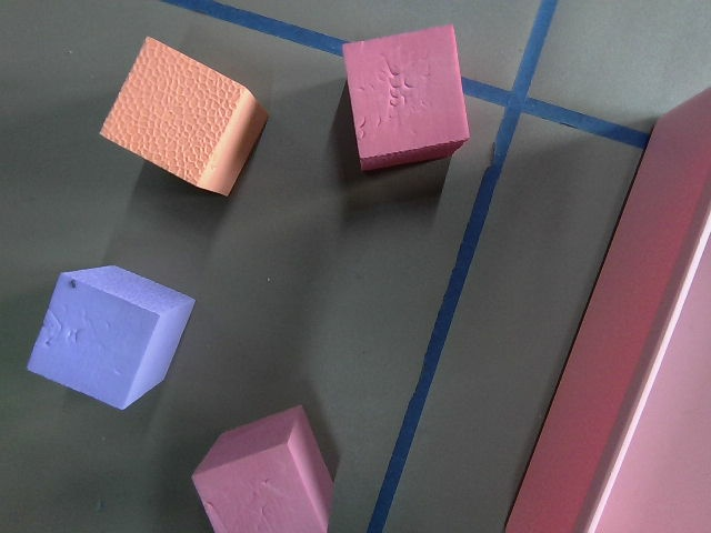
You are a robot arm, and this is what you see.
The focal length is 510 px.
The surface at (132, 26) and the surface at (466, 474): distance? (Unit: centimetres) Reply in plain English.
Going straight from the surface at (132, 26) to the surface at (466, 474) covers 36.7 cm.
Checking: how far is the surface at (647, 356) from my camera right now? (Unit: centimetres) Reply in plain English.
The distance between the lens and the surface at (647, 356) is 24.1 cm.
Give the depth of the surface at (132, 26) relative to the camera. (Unit: centimetres) Reply in plain English.
The distance between the camera and the surface at (132, 26) comes out to 33.1 cm.
Between the surface at (599, 373) and the surface at (260, 313), how far is it? (Unit: centimetres) Reply in plain English.
Between the surface at (260, 313) and the surface at (599, 373), the distance is 20.8 cm.
